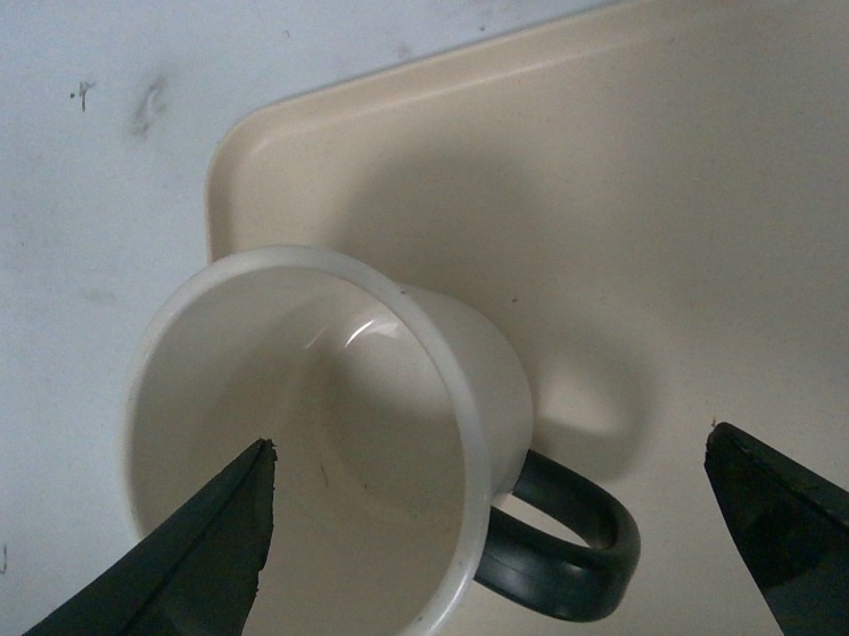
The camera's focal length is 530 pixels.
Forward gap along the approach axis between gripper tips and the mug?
8.3 cm.
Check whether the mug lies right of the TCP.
Nope.
